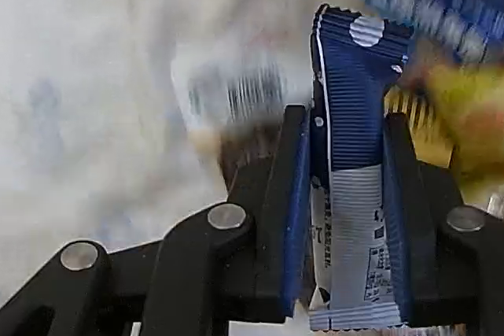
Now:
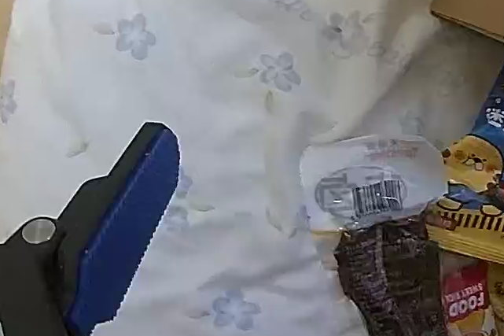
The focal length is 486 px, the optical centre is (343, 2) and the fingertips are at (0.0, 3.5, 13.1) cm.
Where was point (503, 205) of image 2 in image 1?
[407, 87]
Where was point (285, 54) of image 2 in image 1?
out of view
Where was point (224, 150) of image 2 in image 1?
[89, 60]
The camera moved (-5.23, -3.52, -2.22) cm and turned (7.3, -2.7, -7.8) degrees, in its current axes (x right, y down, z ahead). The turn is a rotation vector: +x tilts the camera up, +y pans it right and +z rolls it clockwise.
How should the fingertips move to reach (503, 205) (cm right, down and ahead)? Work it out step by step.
In image 1: (407, 87)
Lens distortion: too large to triangulate
Depth by eye ≈ 21.9 cm
Right of the camera ≈ 8.1 cm
Down from the camera ≈ 10.2 cm
From the fingertips = (right, down, depth) − fingertips = (8.1, 10.2, 21.9) − (0.0, 3.5, 13.1) = (8.1, 6.7, 8.8) cm
Between the fingers? no
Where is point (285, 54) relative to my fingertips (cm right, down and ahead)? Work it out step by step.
In image 1: out of view, so can't triangulate
Depth by eye ≈ 24.5 cm
Right of the camera = (x − centre x) × depth / focal length = (285 − 343) × 24.5 / 486 = -2.9 cm
Down from the camera = (y − centre y) × depth / focal length = (54 − 2) × 24.5 / 486 = 2.6 cm
From the fingertips = (right, down, depth) − fingertips = (-2.9, 2.6, 24.5) − (0.0, 3.5, 13.1) = (-2.9, -0.9, 11.4) cm
Between the fingers? no
